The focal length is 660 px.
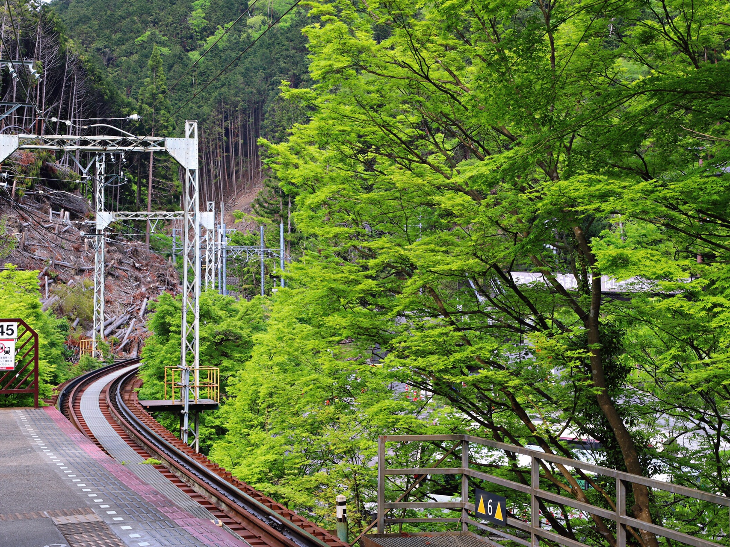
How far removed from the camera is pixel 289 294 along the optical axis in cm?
1390

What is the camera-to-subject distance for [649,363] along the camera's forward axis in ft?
36.7

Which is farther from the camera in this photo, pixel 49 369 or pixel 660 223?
pixel 49 369

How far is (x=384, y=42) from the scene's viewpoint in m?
11.2

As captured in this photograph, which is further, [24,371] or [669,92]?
[24,371]

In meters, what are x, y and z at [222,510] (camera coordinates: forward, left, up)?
(7.95, 1.72, -2.86)

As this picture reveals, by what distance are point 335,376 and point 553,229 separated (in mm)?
5812

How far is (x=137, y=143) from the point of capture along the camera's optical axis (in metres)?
19.3

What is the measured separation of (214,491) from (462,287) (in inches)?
288

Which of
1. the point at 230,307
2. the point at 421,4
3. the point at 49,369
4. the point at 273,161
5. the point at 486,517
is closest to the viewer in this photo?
the point at 486,517

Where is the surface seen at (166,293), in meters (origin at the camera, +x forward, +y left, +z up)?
(28.93, 8.74, -0.89)

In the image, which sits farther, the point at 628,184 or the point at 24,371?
the point at 24,371

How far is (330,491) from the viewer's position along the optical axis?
14.4 metres

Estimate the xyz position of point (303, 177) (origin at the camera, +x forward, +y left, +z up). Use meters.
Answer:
(12.73, 1.19, 1.86)

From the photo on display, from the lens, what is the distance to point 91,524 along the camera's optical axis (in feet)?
21.7

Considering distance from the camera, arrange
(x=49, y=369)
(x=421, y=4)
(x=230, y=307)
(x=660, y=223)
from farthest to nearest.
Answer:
(x=230, y=307) → (x=49, y=369) → (x=421, y=4) → (x=660, y=223)

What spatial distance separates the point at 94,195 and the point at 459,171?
175ft

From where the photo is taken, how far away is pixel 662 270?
23.3 feet

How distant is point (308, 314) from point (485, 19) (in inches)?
264

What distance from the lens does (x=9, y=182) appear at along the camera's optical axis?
47987 mm

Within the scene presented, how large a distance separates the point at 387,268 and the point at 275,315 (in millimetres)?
6677

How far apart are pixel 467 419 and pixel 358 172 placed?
517 centimetres

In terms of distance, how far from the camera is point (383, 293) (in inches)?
504
